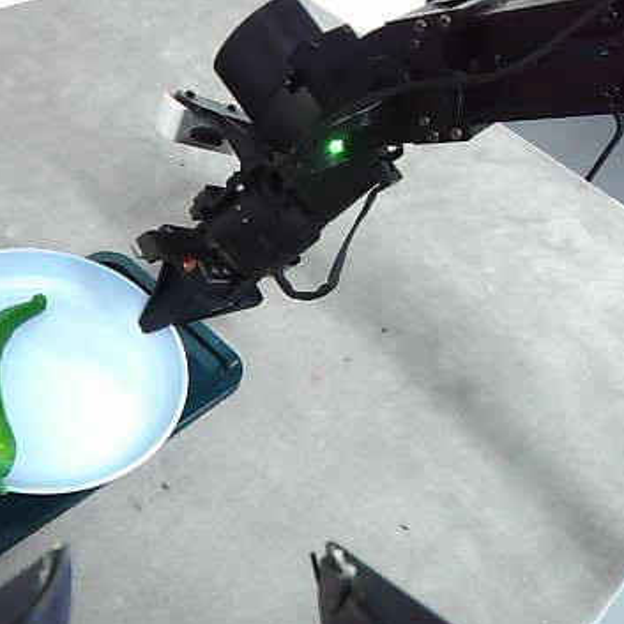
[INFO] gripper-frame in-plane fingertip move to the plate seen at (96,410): 6.9 centimetres to the left, 12.2 centimetres down.
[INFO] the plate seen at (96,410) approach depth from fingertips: 40.0 centimetres.
